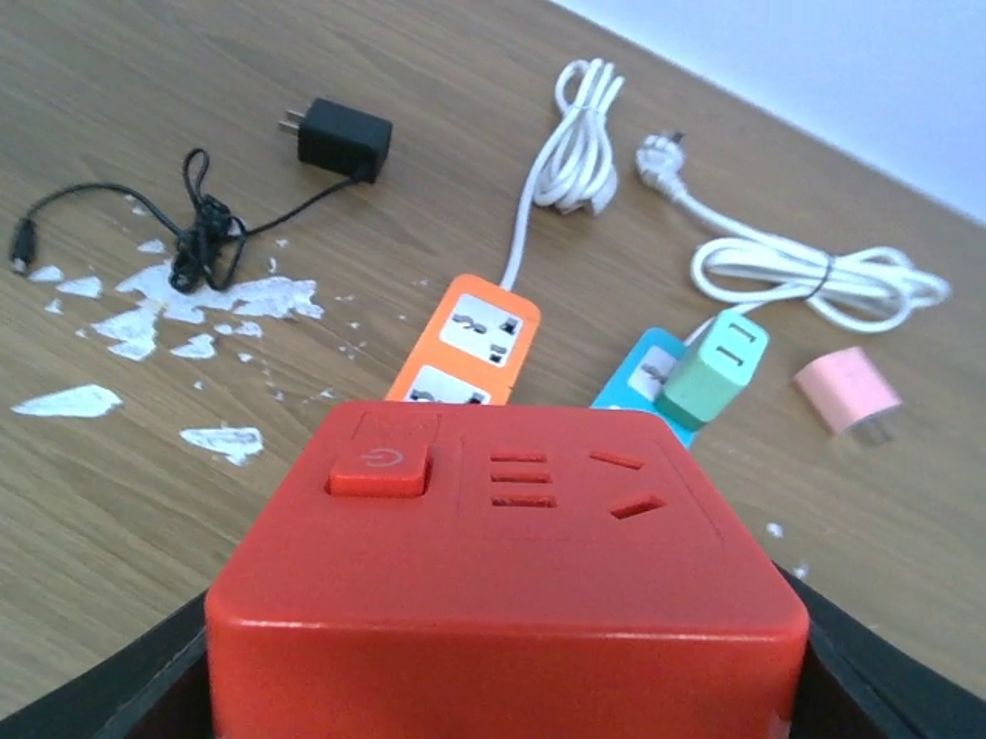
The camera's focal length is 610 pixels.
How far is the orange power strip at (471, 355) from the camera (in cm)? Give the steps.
Real span: about 4.9 cm
Edge pixels: (422, 333), (517, 377)
Span in pixels = sqrt((517 - 422)^2 + (377 - 333)^2) = 105 px
Distance = focal length * real span / span in pixels = 610 * 4.9 / 105 = 28.5 cm
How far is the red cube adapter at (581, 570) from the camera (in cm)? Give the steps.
Real span: about 5.7 cm
Edge pixels: (224, 570), (775, 570)
Span in pixels = 775 - 224 = 551 px
Distance = focal length * real span / span in pixels = 610 * 5.7 / 551 = 6.3 cm
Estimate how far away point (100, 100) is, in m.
0.352
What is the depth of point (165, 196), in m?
0.326
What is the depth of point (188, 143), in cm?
35.1
